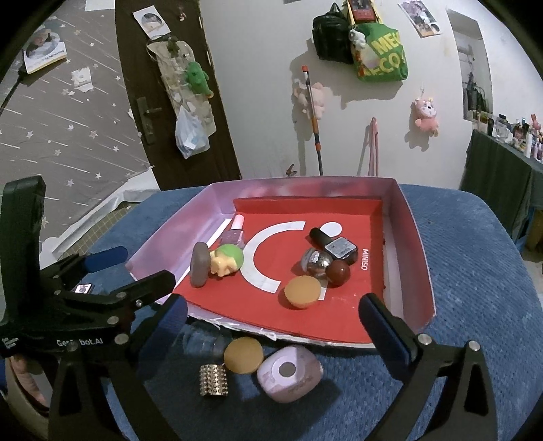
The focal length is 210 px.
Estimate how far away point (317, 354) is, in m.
0.16
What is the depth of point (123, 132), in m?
0.64
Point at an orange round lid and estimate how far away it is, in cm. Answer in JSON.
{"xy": [243, 355], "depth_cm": 16.2}
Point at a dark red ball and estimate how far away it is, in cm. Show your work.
Position in the image: (337, 273)
Opposite edges: (332, 261), (344, 283)
Size in pixels = sqrt((344 - 332)^2 + (283 - 261)^2) = 25 px
True size: about 2.7 cm
Depth = focal length * true size / size in pixels = 210 * 2.7 / 25 = 22.7 cm
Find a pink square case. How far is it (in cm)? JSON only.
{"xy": [289, 372], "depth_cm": 13.7}
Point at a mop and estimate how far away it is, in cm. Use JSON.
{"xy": [314, 118], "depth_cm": 111.2}
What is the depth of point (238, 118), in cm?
139.1
